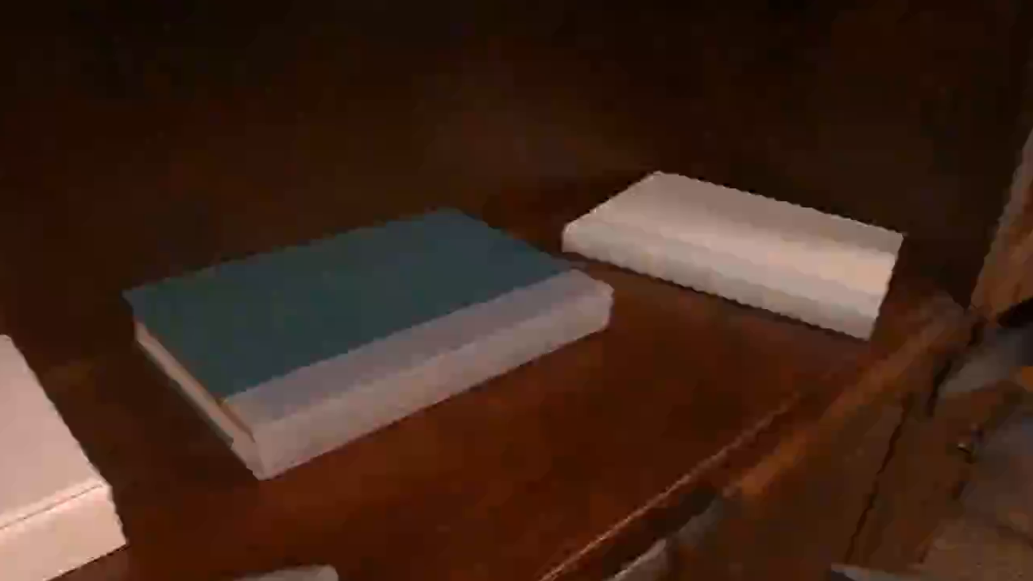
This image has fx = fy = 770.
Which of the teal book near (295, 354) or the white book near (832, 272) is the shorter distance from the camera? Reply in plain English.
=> The teal book sits closer.
